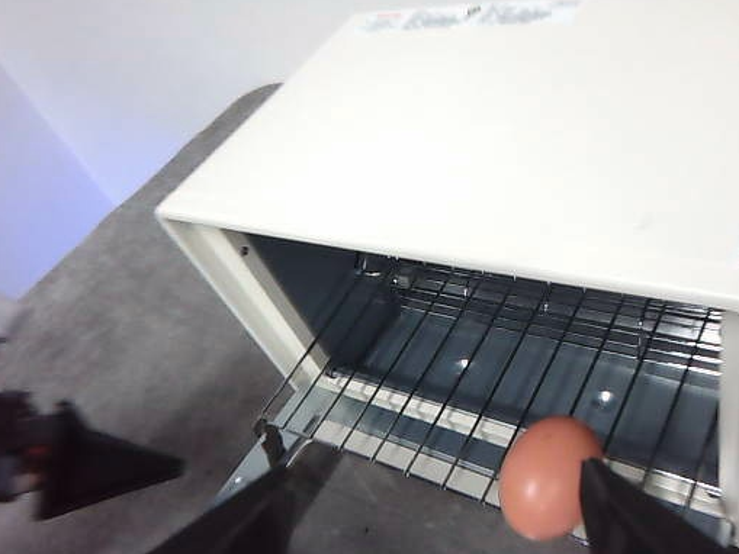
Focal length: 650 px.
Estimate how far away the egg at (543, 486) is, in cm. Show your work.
True size ~ 5.8 cm
Edges: (530, 538), (563, 416)
Apparent size = sqrt((563 - 530)**2 + (538 - 416)**2) = 126 px
Distance from the camera = focal length * true size / apparent size = 650 * 5.8 / 126 = 29.9 cm
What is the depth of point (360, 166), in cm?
32.1
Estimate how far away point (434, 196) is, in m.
0.284
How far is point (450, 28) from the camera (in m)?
0.400
